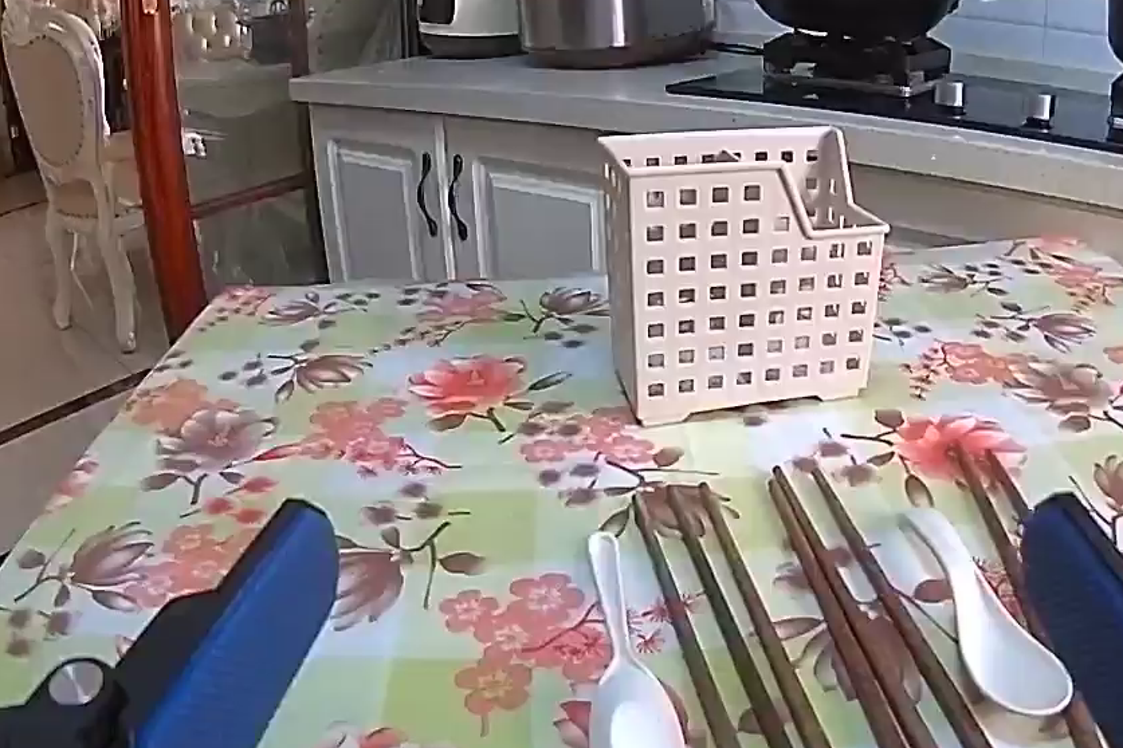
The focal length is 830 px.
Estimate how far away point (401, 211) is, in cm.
130.5
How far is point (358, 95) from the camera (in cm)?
126.3
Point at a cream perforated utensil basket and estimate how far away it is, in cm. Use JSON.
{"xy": [747, 255], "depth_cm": 44.1}
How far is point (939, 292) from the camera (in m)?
0.650
